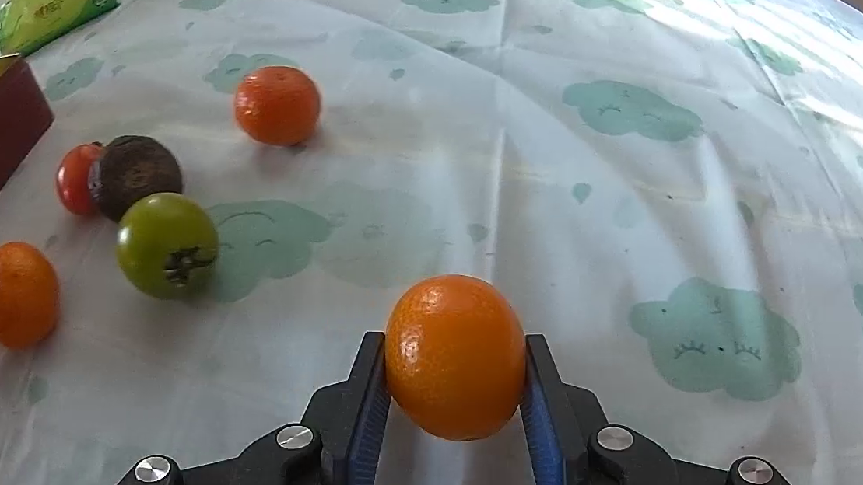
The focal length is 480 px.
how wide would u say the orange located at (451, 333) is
3.1 cm

